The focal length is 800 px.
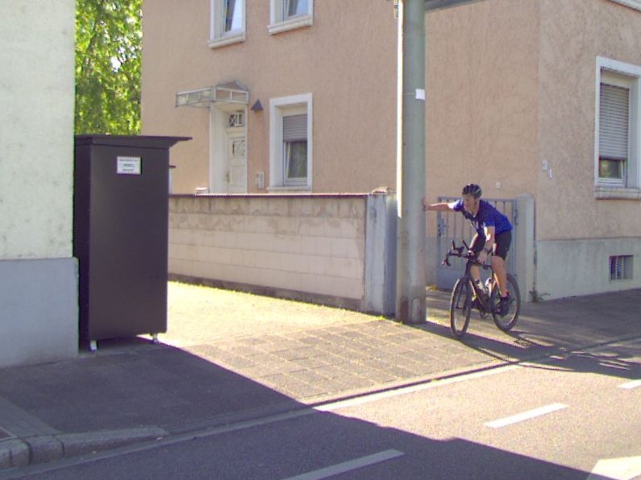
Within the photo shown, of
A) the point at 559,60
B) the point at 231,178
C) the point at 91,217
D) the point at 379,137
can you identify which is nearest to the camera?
the point at 91,217

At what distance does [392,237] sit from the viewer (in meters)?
10.0

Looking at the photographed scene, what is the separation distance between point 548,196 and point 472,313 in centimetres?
385

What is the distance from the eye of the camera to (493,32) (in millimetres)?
12798

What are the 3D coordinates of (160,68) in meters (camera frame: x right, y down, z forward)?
(-4.07, -4.17, 19.95)

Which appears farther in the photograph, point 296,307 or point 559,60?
point 559,60

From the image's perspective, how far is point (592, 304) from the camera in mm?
11910

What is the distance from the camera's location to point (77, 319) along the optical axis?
280 inches

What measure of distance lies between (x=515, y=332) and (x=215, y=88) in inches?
368

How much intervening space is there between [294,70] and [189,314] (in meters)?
7.95

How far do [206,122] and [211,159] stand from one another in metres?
0.87

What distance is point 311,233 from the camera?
11.0 meters

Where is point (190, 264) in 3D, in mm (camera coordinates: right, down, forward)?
(-2146, 386, 13109)

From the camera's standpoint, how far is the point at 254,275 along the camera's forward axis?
11.9 meters

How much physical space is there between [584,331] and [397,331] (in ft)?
8.18

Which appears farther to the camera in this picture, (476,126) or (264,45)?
(264,45)

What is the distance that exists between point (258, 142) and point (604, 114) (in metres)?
6.99

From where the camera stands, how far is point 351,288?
1040 centimetres

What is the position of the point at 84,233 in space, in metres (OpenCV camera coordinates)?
(-2.25, -0.05, 7.48)

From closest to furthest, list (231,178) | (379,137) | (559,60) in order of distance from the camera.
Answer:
(559,60)
(379,137)
(231,178)

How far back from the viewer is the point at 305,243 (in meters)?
11.0

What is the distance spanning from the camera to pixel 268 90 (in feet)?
55.3

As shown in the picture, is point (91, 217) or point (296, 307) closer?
point (91, 217)
